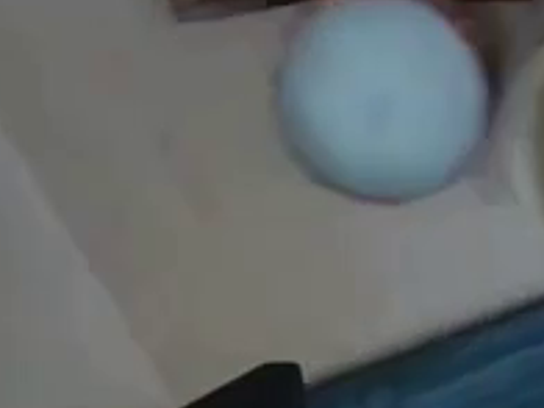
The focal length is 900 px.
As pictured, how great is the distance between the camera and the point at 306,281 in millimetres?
304

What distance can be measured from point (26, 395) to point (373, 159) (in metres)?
0.171

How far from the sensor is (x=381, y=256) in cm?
29.3

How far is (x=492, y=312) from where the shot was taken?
0.946 feet

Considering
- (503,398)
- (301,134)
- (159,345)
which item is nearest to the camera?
(301,134)

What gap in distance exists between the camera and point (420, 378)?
298 mm

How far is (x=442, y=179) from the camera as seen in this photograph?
24.9 cm

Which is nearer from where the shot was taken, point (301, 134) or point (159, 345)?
point (301, 134)

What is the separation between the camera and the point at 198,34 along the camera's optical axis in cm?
28.7

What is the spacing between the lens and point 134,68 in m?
0.296

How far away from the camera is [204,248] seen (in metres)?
0.310

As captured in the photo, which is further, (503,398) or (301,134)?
(503,398)

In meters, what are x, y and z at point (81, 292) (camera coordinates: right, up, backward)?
(-0.062, -0.031, -0.329)

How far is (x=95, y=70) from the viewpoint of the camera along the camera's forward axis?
11.81 inches

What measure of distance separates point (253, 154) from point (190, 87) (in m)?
0.028

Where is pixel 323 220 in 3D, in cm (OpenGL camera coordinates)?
(1.7, -0.5, -29.5)

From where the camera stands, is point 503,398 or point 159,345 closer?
point 503,398

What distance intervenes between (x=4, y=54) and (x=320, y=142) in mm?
112

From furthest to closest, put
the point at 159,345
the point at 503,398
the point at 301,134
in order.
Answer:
the point at 159,345 → the point at 503,398 → the point at 301,134

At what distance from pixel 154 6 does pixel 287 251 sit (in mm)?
85

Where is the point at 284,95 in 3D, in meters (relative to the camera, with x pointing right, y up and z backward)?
(0.004, 0.029, -0.250)

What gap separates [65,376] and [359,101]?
0.162 m

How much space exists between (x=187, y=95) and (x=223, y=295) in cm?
6.8
